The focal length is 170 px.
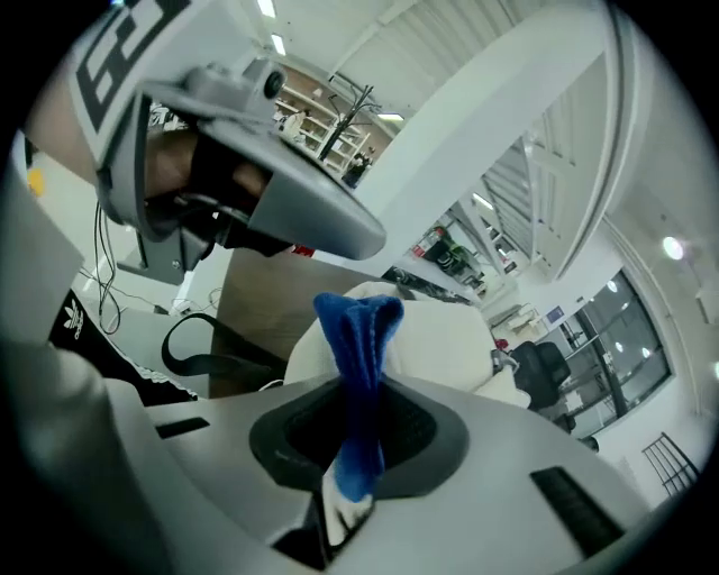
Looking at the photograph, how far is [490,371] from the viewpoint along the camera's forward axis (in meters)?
0.194

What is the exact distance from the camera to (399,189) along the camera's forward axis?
0.434m

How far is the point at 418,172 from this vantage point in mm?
400

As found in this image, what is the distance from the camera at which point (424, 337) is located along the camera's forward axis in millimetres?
182

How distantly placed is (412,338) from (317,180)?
0.166 m

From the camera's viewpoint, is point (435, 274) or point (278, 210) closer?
point (278, 210)

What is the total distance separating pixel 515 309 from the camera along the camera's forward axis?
12.308 feet

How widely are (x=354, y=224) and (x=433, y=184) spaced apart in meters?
0.506

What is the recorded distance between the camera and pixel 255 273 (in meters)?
0.252

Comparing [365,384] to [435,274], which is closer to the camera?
[365,384]

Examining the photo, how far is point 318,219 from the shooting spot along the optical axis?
6.9cm

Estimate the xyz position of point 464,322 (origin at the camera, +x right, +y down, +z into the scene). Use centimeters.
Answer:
(15.3, 5.3, 23.4)

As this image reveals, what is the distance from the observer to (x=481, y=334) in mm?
239

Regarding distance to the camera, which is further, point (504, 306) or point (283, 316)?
point (504, 306)

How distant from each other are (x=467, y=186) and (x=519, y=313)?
503.2 cm

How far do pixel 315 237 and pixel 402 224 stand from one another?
523 millimetres

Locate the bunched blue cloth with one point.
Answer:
(358, 338)

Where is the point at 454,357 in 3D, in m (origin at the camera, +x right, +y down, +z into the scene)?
(0.111, 0.086, 0.186)
